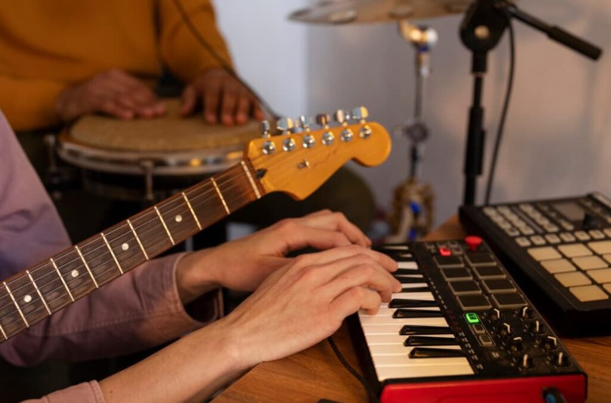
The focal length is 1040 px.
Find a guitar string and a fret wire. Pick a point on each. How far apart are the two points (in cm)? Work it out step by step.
Guitar string: at (218, 180), depth ≈ 108.8 cm
Fret wire: at (39, 293), depth ≈ 104.2 cm
Offset across the image ≈ 21.0 cm
Depth offset = 108.8 - 104.2 = 4.6 cm
Distance = √(offset across the image² + depth offset²) = √(21.0² + 4.6²) = 21.5 cm
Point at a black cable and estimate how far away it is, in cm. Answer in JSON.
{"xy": [503, 115], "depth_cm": 138.3}
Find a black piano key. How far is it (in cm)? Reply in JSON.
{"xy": [434, 353], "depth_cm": 91.3}
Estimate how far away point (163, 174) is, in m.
1.372
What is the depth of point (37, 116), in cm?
168.4
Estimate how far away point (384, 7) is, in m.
1.400
